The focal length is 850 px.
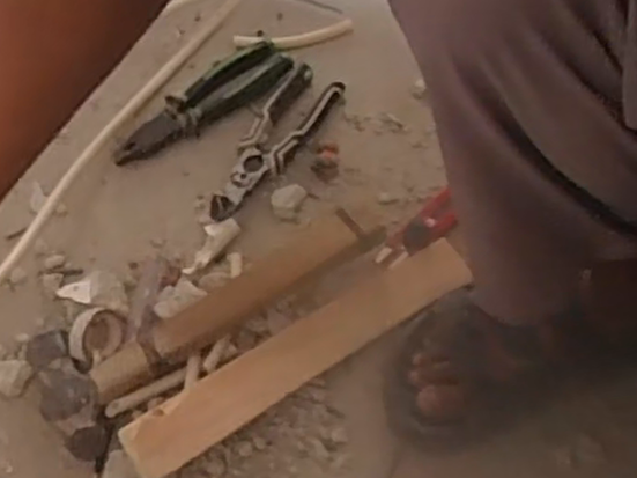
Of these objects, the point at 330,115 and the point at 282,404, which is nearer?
the point at 282,404

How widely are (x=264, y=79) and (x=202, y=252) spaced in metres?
0.188

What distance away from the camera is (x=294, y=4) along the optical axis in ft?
2.831

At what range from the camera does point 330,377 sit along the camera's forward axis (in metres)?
0.678

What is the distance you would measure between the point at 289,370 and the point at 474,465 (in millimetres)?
159

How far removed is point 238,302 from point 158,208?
0.144m

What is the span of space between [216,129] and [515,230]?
39.9 cm

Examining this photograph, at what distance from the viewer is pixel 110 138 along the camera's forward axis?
78.4 centimetres

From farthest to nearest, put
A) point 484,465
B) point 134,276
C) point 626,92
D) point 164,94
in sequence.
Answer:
point 164,94, point 134,276, point 484,465, point 626,92

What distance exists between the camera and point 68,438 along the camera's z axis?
0.649 meters

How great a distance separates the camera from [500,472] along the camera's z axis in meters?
0.650

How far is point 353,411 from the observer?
0.672 meters

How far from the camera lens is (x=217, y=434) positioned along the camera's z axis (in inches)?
25.55

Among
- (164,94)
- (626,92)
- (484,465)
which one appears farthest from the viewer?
(164,94)

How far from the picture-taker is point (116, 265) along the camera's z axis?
754 mm

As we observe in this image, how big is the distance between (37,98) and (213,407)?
33.0 centimetres

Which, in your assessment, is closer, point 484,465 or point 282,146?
point 484,465

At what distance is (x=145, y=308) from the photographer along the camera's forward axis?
2.338ft

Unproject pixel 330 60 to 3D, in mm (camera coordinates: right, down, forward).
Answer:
(11, -174, 828)

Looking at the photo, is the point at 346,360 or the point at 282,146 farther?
the point at 282,146

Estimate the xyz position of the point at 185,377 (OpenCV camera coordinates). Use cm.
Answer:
(-10.4, 10.9, 67.8)

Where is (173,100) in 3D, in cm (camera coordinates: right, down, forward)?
(-13.4, -12.9, 79.3)

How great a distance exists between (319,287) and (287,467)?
147mm
